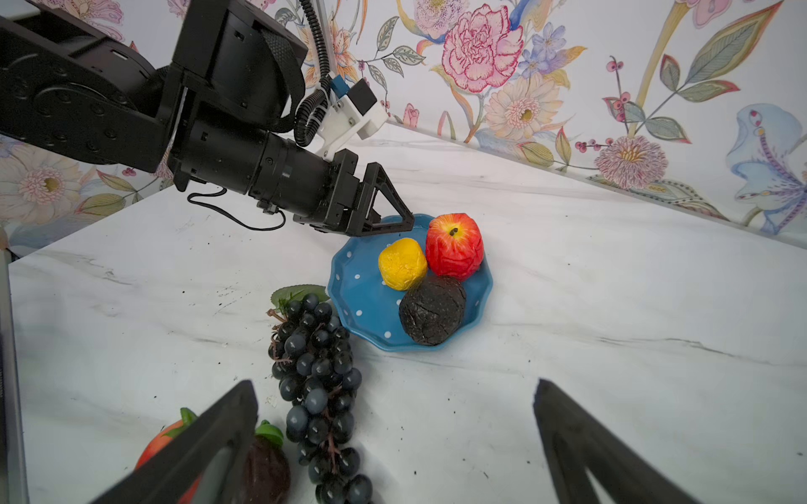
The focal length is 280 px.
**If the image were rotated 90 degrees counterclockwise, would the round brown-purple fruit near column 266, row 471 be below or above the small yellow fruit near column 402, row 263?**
Below

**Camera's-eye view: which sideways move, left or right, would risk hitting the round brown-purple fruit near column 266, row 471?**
Left

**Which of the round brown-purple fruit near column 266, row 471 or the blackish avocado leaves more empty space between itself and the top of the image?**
The round brown-purple fruit

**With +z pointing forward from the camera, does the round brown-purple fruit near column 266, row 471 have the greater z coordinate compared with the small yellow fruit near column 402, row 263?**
No

